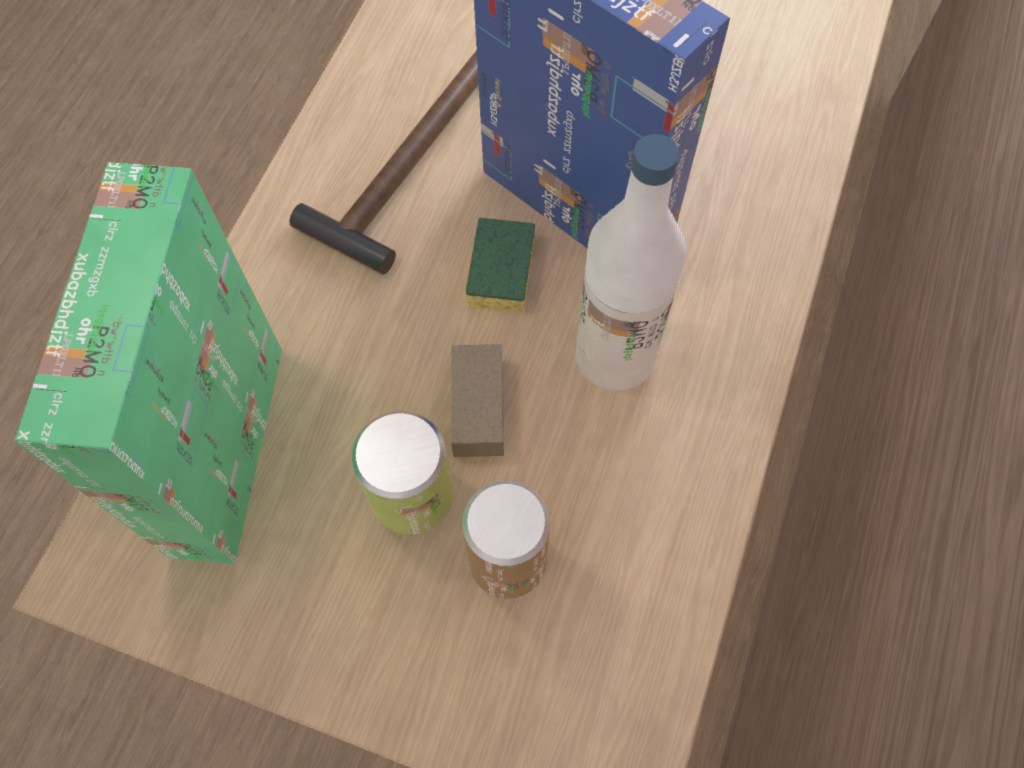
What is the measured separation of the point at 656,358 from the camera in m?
0.907

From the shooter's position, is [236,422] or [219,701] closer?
[236,422]

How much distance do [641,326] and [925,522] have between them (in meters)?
0.364

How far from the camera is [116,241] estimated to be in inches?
24.98

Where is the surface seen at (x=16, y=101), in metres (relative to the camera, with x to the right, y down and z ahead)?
(-1.105, -0.630, 2.130)

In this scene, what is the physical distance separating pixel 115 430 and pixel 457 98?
57.6 cm

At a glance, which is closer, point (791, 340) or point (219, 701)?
point (791, 340)

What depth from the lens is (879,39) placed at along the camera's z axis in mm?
1072

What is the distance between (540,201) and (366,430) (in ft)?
1.077

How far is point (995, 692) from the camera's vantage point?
25.43 inches

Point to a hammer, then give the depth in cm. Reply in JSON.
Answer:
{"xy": [386, 182], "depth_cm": 96.6}

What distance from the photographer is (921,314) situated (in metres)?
1.195

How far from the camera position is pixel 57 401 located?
0.586 metres

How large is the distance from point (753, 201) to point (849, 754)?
550 mm

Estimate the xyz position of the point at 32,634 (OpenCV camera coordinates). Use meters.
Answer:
(-0.822, 0.430, 1.639)

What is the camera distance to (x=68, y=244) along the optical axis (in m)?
1.970

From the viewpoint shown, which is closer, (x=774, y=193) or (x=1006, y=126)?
(x=774, y=193)

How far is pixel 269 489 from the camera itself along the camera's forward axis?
2.807 ft
